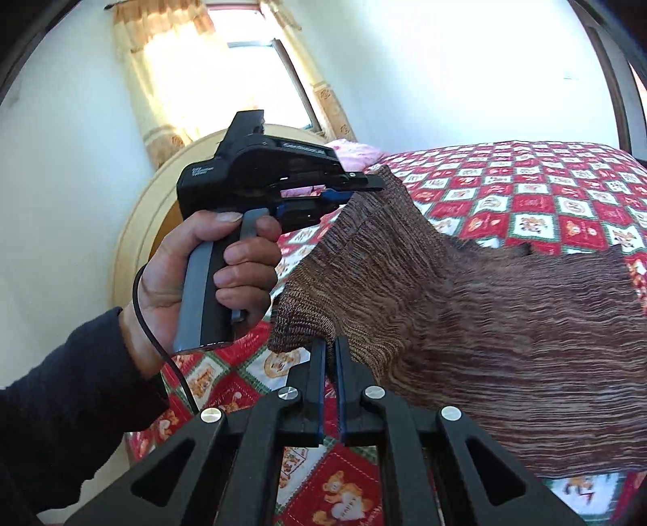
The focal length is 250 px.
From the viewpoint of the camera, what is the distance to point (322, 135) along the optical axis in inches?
64.55

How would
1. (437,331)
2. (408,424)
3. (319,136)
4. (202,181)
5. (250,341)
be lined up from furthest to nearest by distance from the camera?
1. (319,136)
2. (250,341)
3. (437,331)
4. (202,181)
5. (408,424)

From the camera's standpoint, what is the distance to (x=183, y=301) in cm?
14.6

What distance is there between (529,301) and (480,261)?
3.61 inches

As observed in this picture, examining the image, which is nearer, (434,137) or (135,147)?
(135,147)

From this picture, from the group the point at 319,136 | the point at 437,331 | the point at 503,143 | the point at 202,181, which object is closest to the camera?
the point at 202,181

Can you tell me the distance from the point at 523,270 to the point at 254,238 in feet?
0.890

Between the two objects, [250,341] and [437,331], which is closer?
[437,331]

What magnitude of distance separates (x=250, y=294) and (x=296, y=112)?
1942mm

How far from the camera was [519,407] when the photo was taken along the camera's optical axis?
118 mm

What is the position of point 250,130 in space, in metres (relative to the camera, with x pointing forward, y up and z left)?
(0.193, 0.137, 0.069)

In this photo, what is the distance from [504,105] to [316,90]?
1.492m

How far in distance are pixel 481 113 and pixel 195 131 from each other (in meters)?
2.041

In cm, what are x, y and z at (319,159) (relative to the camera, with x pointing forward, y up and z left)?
(16.3, 8.5, 0.5)

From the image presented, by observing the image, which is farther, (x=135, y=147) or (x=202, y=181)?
(x=135, y=147)

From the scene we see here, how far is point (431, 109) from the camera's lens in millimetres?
1601

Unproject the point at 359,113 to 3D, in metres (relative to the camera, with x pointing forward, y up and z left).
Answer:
(1.978, 1.562, -0.318)

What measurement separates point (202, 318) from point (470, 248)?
1.024 ft

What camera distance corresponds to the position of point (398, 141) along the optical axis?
1.969 metres

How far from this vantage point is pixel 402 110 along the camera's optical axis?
1.747 metres

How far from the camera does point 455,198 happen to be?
1.569 ft

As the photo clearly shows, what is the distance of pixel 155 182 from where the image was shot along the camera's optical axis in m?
0.947

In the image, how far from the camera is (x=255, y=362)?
0.291 meters
